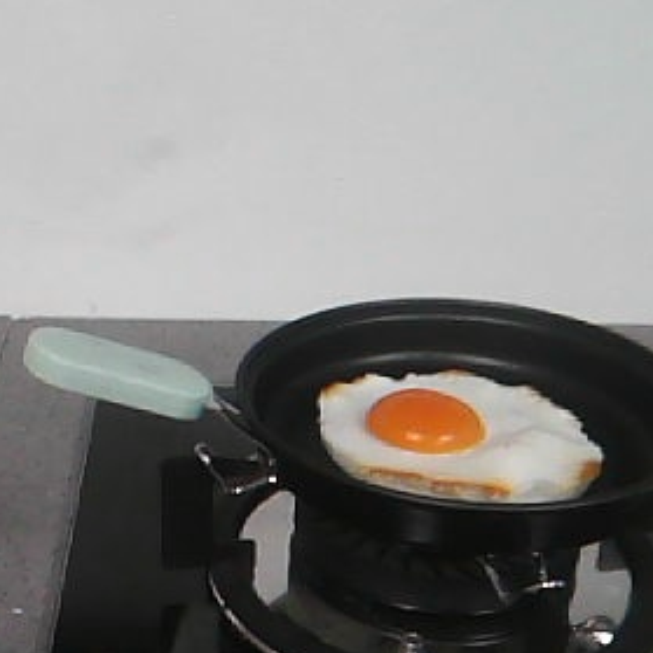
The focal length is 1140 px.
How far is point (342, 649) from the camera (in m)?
0.413
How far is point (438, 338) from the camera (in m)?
0.496
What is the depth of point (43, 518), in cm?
51.5
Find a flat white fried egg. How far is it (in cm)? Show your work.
Location: (462, 438)
Opposite edges: (321, 423), (597, 445)
Size in the image = √((597 - 321)² + (445 - 423)²) = 277 px
Physical size ≈ 9.8 cm
Depth = focal length × physical size / size in the image = 1140 × 9.8 / 277 = 40.3 cm
